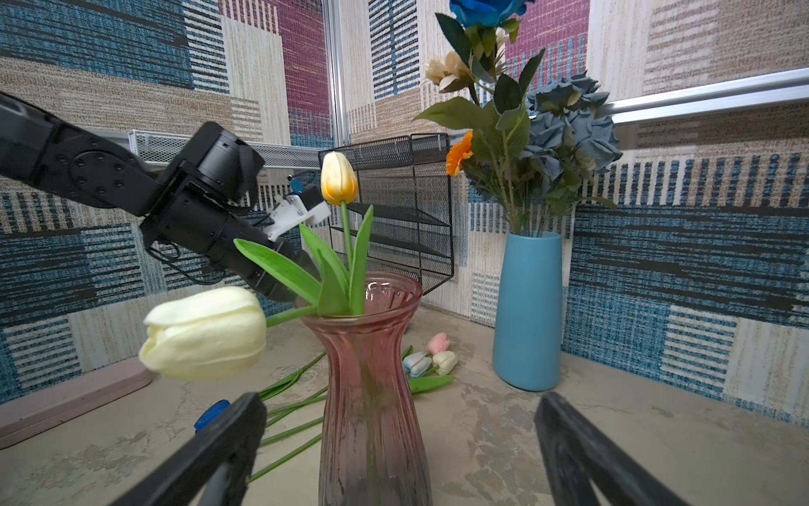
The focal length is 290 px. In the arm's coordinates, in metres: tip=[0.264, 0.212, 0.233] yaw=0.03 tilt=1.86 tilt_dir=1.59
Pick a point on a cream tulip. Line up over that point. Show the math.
Cream tulip: pixel (203, 333)
Spot straight below the gripper: below the picture
Error right in the picture ≈ -0.070 m
Error up in the picture ≈ 0.013 m
Picture right, in the arm's axes = (cos(yaw), sin(yaw)) = (cos(0.03), sin(0.03)) = (1.000, 0.030)
Picture up, in the arm's axes = (-sin(yaw), cos(yaw)) = (-0.030, 1.000)
Move = error right * picture right + error up * picture up = -0.070 * (1.000, 0.030) + 0.013 * (-0.030, 1.000) = (-0.070, 0.011) m
New position = tip + move = (0.264, 0.212) + (-0.070, 0.011) = (0.194, 0.223) m
Length of the move = sqrt((-0.070)^2 + 0.011^2) = 0.071 m
Lined up already (within 0.02 m)? 0.071 >= 0.02, so no
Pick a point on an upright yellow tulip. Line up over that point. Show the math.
Upright yellow tulip: pixel (338, 177)
Spot straight below the gripper: below the picture
Error right in the picture ≈ -0.050 m
Error up in the picture ≈ 0.176 m
Picture right, in the arm's axes = (cos(yaw), sin(yaw)) = (cos(0.03), sin(0.03)) = (1.000, 0.030)
Picture up, in the arm's axes = (-sin(yaw), cos(yaw)) = (-0.030, 1.000)
Move = error right * picture right + error up * picture up = -0.050 * (1.000, 0.030) + 0.176 * (-0.030, 1.000) = (-0.055, 0.174) m
New position = tip + move = (0.264, 0.212) + (-0.055, 0.174) = (0.209, 0.386) m
Length of the move = sqrt((-0.055)^2 + 0.174^2) = 0.182 m
Lined up already (within 0.02 m)? 0.182 >= 0.02, so no
